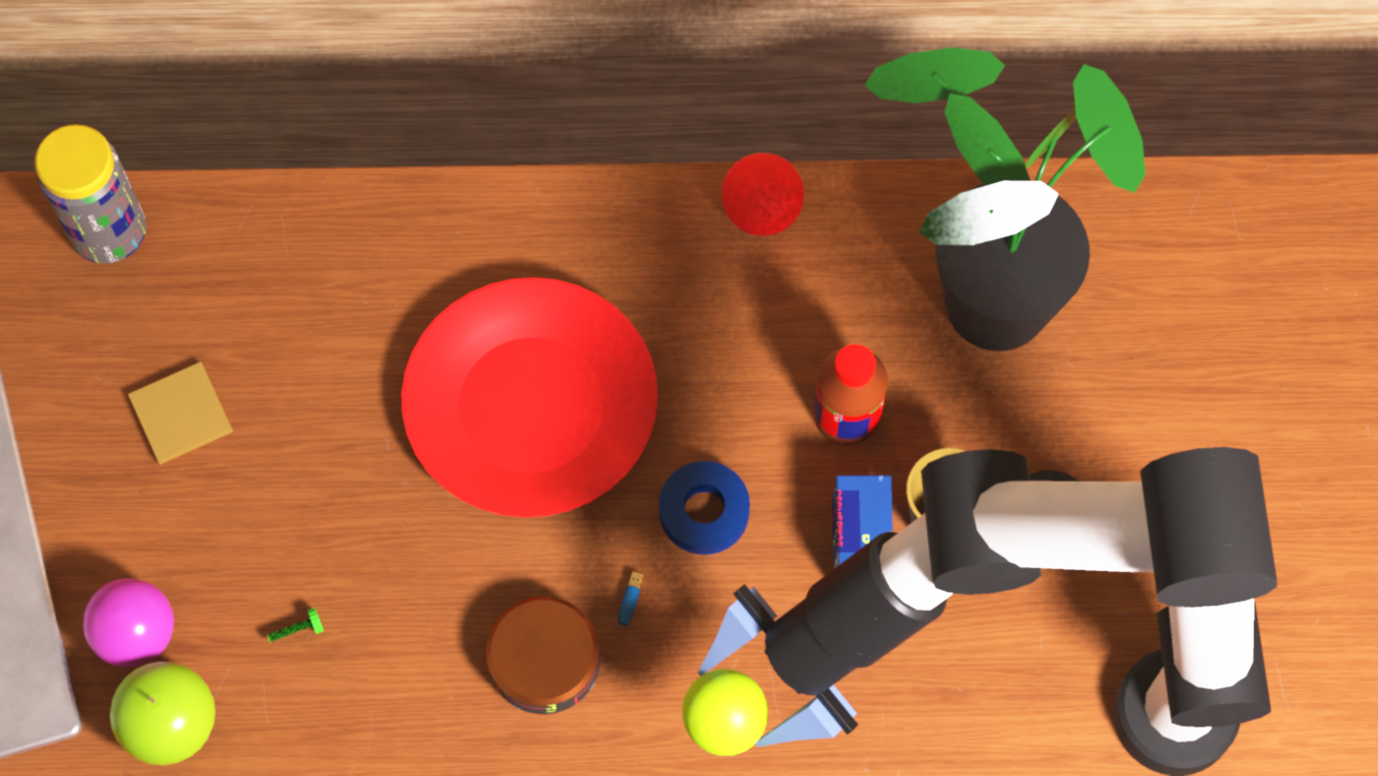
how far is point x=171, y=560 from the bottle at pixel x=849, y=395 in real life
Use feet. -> 2 feet
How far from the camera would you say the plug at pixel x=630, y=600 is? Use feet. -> 7 feet
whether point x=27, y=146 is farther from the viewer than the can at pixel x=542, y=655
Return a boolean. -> true
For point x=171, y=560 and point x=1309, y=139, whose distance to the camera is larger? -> point x=1309, y=139
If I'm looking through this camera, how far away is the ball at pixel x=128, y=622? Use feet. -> 6 feet
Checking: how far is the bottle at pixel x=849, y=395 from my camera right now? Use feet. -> 6 feet
